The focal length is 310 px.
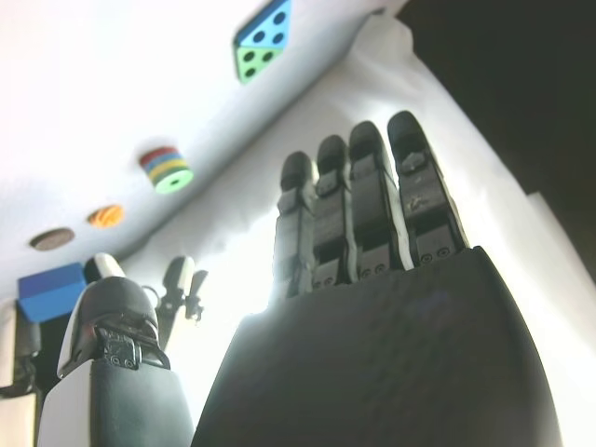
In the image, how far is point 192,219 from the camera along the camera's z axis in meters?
0.510

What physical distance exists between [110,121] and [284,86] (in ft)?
0.623

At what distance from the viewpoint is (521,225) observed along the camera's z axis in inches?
12.52

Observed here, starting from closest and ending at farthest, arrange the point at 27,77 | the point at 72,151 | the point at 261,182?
1. the point at 27,77
2. the point at 72,151
3. the point at 261,182

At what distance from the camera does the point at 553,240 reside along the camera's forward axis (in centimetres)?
31.0

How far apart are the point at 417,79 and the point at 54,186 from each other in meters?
0.382

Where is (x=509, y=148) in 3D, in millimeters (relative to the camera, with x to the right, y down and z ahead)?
(201, -94, 322)

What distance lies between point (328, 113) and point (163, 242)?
1.182 ft

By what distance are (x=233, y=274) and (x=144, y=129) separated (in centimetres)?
25.1

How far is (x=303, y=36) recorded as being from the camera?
29.8 cm

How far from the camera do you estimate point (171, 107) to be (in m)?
0.283

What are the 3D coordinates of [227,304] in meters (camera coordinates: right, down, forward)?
(-0.145, 0.106, 0.489)

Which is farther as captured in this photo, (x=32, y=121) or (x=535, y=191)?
(x=535, y=191)

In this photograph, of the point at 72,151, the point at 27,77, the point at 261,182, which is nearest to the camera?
the point at 27,77

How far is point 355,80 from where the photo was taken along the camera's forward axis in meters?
0.373

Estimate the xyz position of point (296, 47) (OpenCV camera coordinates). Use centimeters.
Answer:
(-2.2, -19.1, 30.8)

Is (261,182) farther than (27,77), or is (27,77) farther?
(261,182)

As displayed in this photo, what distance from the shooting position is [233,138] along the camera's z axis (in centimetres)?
40.2

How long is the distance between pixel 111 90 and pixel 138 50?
40 millimetres

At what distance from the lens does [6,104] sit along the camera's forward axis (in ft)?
0.609

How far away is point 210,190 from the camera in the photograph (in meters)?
0.491

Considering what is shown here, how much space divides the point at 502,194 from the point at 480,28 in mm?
176

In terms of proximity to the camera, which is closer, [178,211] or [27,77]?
[27,77]
